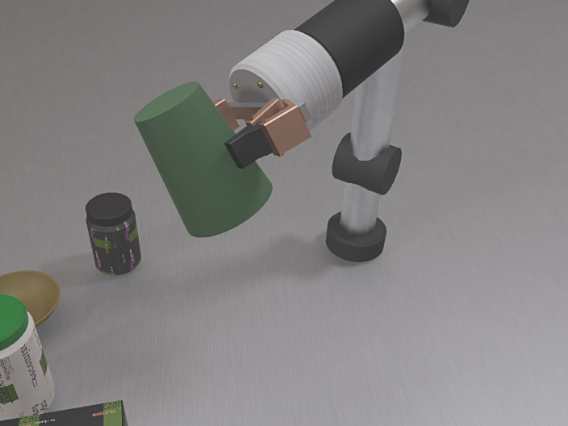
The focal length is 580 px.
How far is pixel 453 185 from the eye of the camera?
0.954 m

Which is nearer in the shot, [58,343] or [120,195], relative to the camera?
[58,343]

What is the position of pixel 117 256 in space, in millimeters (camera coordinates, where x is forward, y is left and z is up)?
(726, 211, -56)

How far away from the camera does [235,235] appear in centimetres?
82.7

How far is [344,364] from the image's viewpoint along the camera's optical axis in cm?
65.4

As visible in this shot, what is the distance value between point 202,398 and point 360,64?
0.382m

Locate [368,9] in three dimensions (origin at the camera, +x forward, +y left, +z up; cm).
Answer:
(43.9, -6.3, 15.3)

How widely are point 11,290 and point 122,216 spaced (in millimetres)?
168

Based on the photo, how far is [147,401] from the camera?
60.3 centimetres

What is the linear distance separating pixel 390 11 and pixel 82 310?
497 mm

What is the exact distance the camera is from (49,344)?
656 mm

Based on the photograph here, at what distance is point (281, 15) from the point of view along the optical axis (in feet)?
5.209

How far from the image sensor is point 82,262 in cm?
76.9

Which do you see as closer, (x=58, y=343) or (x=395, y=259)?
(x=58, y=343)

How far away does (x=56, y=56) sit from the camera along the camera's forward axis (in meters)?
1.313

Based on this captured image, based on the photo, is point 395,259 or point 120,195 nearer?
point 120,195

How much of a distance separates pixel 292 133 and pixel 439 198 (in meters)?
0.606
